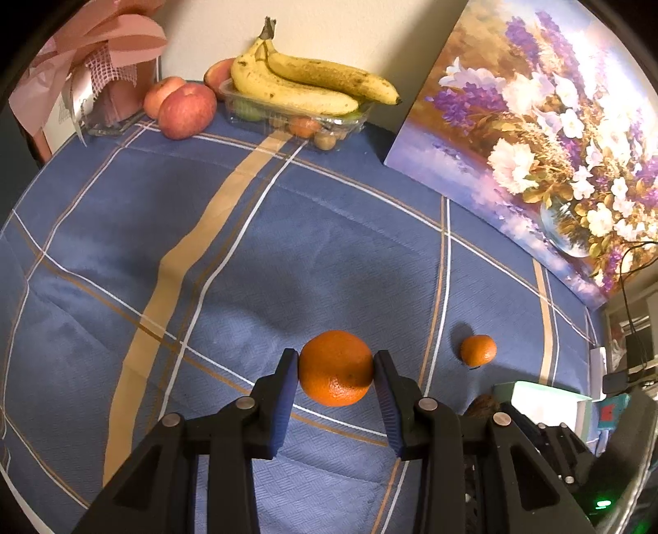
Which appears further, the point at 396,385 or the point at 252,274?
the point at 252,274

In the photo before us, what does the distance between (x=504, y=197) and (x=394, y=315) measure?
237mm

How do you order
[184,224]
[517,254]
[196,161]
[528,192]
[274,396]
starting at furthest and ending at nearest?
1. [517,254]
2. [528,192]
3. [196,161]
4. [184,224]
5. [274,396]

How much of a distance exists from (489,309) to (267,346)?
0.767 feet

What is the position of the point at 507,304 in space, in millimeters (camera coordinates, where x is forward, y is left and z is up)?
(257, -215, -19)

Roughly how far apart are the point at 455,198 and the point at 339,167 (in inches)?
6.34

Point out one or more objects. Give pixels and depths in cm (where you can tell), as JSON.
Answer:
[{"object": "pink ribboned gift box", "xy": [95, 69]}, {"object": "clear plastic container", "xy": [296, 117]}, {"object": "flower painting", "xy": [534, 136]}, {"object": "blue checked cloth", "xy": [246, 255], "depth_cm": 19.9}]

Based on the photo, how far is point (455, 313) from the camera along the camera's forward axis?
23.1 centimetres

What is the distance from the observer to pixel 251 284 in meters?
0.191

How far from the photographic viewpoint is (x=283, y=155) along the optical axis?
0.252m

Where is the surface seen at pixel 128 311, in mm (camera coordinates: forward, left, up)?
(155, 164, -18)

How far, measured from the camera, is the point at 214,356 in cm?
16.5

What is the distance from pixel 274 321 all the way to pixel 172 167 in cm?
20.6

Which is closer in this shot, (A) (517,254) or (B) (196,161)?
(B) (196,161)

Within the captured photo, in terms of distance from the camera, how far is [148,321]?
6.22 inches

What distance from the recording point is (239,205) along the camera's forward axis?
0.214 m

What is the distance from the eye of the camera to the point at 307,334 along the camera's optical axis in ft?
0.621

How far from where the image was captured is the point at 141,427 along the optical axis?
12.7cm
